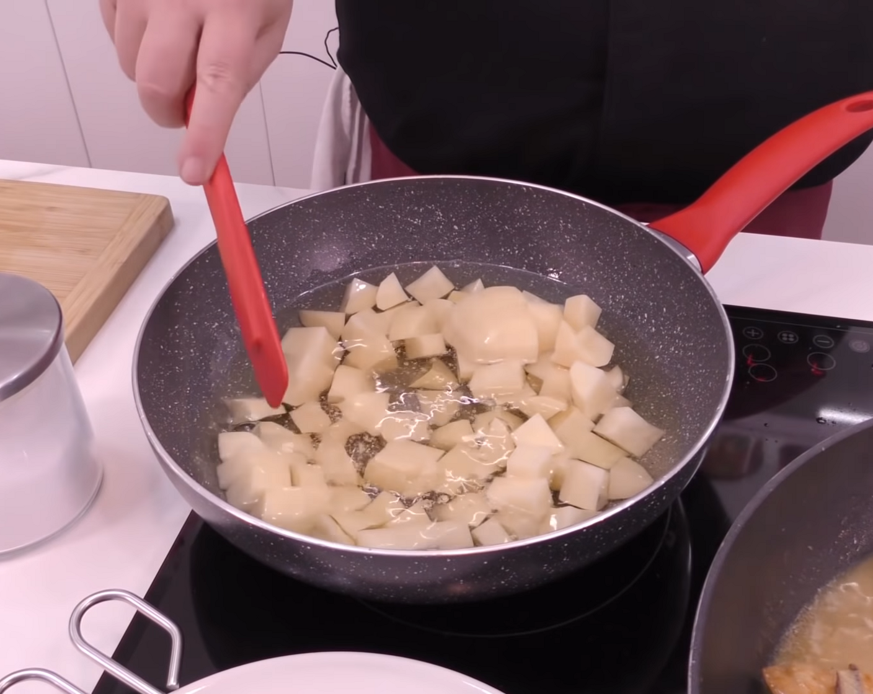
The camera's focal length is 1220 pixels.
(1) Along whichever side is longest, how long is the pan rim at (467, 550)?
Solution: 24.8 cm.
(2) I'd like the distance from the camera to the pan rim at (467, 550).
Solution: 48.9 cm.
(3) How far away from the viewer does the red silicone spatula sit?
Solution: 59.0 cm.
